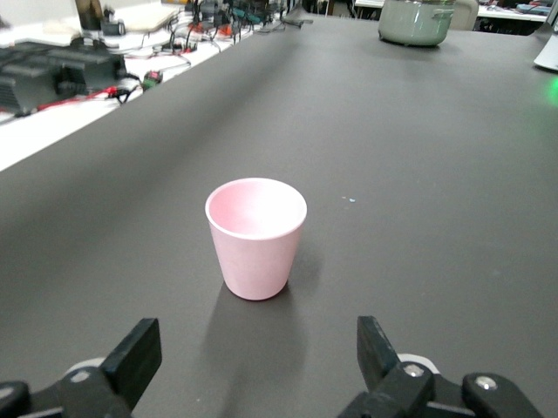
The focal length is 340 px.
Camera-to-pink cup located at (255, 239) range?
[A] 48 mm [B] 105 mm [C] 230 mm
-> [C]
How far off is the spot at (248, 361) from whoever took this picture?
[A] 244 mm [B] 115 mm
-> [A]
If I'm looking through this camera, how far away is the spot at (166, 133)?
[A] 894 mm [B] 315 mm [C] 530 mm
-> [C]
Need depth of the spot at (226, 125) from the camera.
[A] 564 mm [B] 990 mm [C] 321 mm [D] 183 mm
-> [A]
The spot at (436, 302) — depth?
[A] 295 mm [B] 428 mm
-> [A]
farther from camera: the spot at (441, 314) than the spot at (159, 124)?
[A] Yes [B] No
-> [B]
